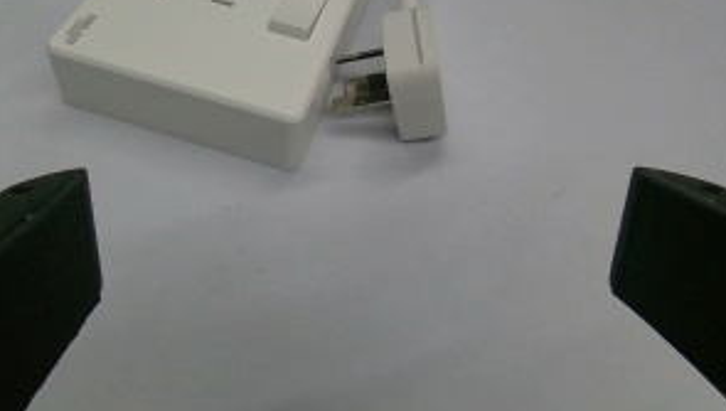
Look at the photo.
pixel 156,286 distance from lens (inches): 6
nearest pick (pixel 291,166, pixel 326,338): pixel 326,338
farther-by pixel 589,33 vs pixel 554,274 (inches): 3
pixel 626,183 z-depth (inches): 8
camera depth of pixel 594,161 (inches): 8
pixel 156,286 → pixel 554,274 length (inches): 5
